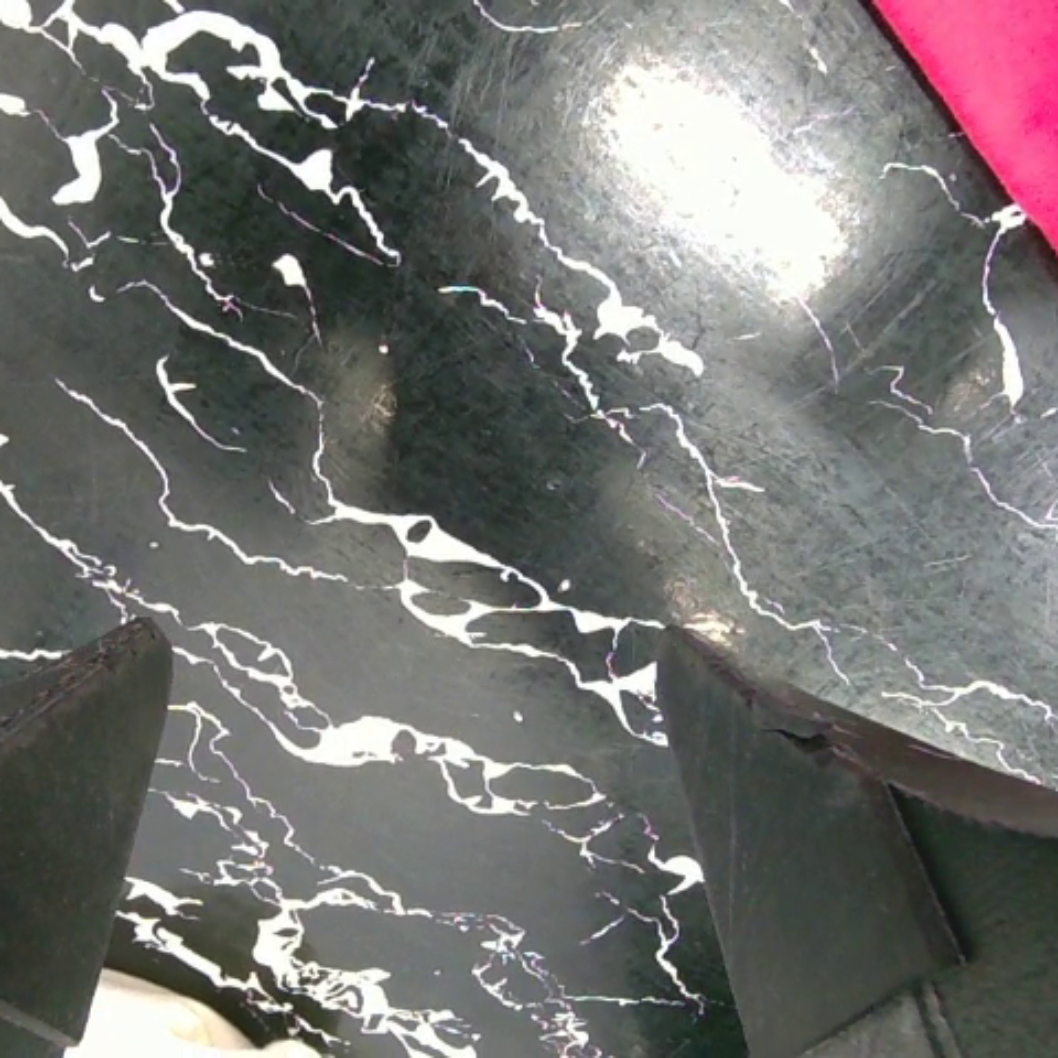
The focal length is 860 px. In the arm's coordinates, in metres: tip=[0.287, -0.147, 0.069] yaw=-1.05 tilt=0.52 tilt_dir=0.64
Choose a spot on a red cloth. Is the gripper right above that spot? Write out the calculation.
Red cloth: at (1030, 76)
Spot straight below the gripper: (438, 530)
Offset right in the picture ≈ 0.110 m
Offset up in the picture ≈ 0.097 m
Picture right, in the arm's axes = (cos(yaw), sin(yaw)) = (cos(-1.05), sin(-1.05)) = (0.498, -0.867)
Picture up, in the arm's axes = (-sin(yaw), cos(yaw)) = (0.867, 0.498)
Move = offset right * picture right + offset up * picture up = 0.110 * (0.498, -0.867) + 0.097 * (0.867, 0.498) = (0.139, -0.047) m
Target = tip + move = (0.287, -0.147) + (0.139, -0.047) = (0.426, -0.194) m
Distance to move = sqrt(0.139^2 + (-0.047)^2) = 0.147 m
Lined up (within 0.02 m)? 0.147 >= 0.02, so no
